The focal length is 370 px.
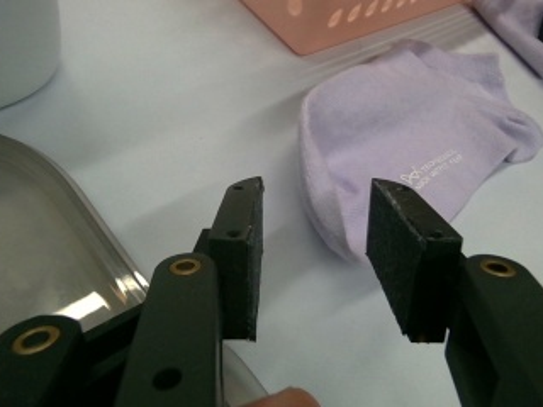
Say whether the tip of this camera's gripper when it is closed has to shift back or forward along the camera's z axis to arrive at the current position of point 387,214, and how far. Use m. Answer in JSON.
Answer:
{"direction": "back", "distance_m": 0.021}

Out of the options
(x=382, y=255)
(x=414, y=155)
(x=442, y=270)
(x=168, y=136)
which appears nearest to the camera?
(x=442, y=270)

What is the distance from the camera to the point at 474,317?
6.2 centimetres

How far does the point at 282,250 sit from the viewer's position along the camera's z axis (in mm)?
129

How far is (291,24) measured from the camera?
177 millimetres

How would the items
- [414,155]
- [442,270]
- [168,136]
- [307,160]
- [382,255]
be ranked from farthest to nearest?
1. [414,155]
2. [168,136]
3. [307,160]
4. [382,255]
5. [442,270]

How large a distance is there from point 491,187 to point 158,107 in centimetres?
16.0

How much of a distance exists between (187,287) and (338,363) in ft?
0.233

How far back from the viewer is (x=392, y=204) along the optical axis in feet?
0.287

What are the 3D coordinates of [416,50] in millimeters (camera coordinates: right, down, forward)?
(79, -84, 198)

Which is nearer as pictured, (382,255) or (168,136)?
(382,255)

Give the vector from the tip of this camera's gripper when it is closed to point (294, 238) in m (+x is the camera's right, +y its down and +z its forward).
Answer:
(-0.004, 0.011, 0.022)

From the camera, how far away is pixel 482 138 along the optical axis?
186mm

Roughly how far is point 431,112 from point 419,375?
0.406 feet

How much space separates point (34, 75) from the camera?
12.4 cm

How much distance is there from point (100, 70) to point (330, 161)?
97mm

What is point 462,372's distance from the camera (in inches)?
2.64

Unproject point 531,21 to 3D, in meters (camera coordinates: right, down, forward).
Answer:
(0.189, -0.132, 0.260)

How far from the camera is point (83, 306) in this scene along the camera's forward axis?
99 millimetres

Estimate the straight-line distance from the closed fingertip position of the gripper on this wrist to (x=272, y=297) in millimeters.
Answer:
32

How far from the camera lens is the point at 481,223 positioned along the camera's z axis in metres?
0.165

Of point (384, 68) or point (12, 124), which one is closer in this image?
point (12, 124)

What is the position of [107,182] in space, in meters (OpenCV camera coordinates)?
(-0.054, -0.007, 0.123)

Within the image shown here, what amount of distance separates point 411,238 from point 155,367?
0.178 feet

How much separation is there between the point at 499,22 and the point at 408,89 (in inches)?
5.97

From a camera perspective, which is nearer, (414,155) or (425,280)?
(425,280)

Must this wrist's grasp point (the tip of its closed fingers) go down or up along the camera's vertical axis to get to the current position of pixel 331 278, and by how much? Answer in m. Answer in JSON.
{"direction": "down", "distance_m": 0.025}
